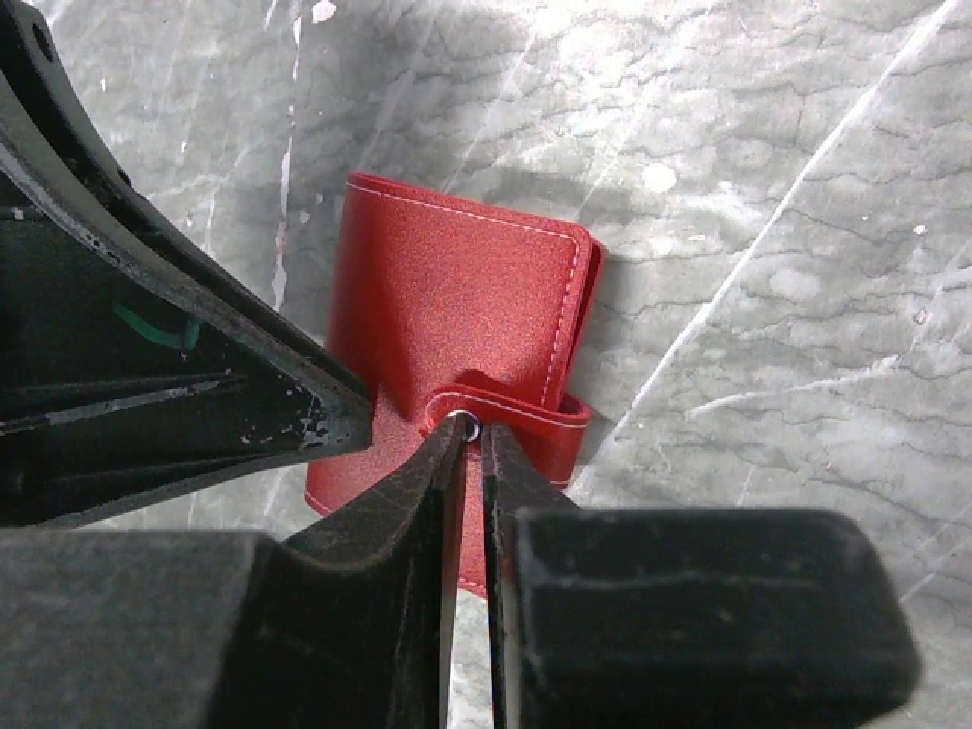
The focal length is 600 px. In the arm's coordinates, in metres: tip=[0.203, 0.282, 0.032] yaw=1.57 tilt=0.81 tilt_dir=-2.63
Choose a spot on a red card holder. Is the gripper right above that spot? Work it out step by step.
Red card holder: pixel (460, 304)
Where the gripper would land: (523, 405)
Error right in the picture ≈ -0.009 m
Error up in the picture ≈ 0.030 m
Picture right, in the arm's axes = (cos(yaw), sin(yaw)) = (cos(1.57), sin(1.57)) = (0.001, 1.000)
Picture up, in the arm's axes = (-sin(yaw), cos(yaw)) = (-1.000, 0.001)
Move = error right × picture right + error up × picture up = -0.009 × (0.001, 1.000) + 0.030 × (-1.000, 0.001) = (-0.030, -0.009) m
Goal = tip + move = (0.203, 0.282) + (-0.030, -0.009) = (0.173, 0.273) m
Length of the move = √((-0.030)² + (-0.009)²) = 0.031 m
Lined up (within 0.02 m)? 0.031 ≥ 0.02, so no
